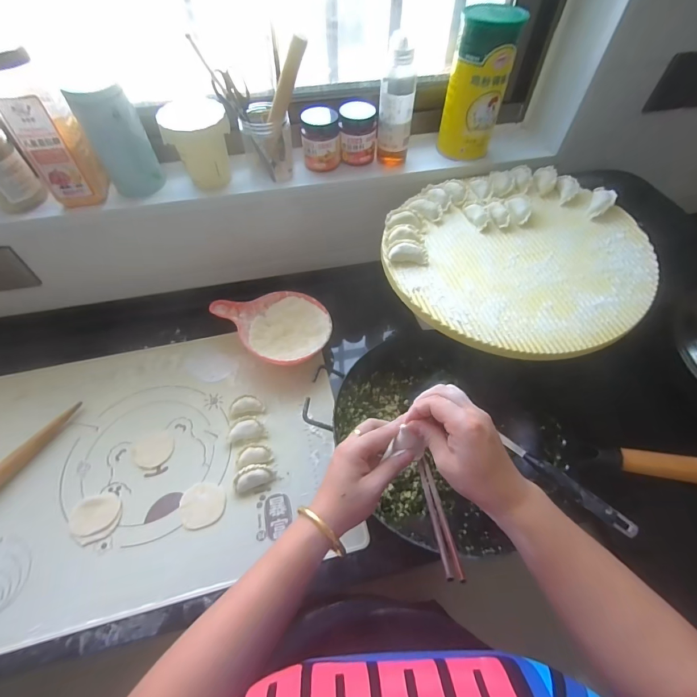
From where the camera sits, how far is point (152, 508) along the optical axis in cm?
54.6

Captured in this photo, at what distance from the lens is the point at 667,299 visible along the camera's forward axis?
61.7cm

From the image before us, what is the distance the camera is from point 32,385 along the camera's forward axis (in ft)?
2.32

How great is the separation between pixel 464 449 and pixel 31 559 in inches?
24.97

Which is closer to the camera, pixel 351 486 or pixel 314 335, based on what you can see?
pixel 351 486

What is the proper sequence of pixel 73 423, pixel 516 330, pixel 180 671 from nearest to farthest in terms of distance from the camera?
pixel 180 671 → pixel 516 330 → pixel 73 423

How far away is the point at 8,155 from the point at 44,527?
1.901 ft

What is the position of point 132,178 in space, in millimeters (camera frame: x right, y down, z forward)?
(-370, -291, 611)

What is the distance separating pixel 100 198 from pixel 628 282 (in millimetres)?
852

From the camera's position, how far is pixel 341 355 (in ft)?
3.44

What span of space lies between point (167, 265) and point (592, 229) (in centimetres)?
79.2

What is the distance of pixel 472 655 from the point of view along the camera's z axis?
228 millimetres

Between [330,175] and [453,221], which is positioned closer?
[453,221]

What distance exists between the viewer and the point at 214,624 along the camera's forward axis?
0.942ft

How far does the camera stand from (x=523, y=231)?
0.59m

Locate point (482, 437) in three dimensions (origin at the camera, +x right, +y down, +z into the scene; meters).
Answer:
(0.109, 0.072, 0.290)

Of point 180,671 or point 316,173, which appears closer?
point 180,671

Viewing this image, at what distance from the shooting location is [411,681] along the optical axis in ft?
0.68

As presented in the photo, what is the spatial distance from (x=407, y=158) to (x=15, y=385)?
0.89 metres

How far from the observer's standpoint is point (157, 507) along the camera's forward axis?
1.789 ft

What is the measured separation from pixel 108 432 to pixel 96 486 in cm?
9.0

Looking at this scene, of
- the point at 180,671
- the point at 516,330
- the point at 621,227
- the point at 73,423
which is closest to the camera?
the point at 180,671

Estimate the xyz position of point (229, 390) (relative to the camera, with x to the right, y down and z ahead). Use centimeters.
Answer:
(-22.0, 7.8, 66.2)
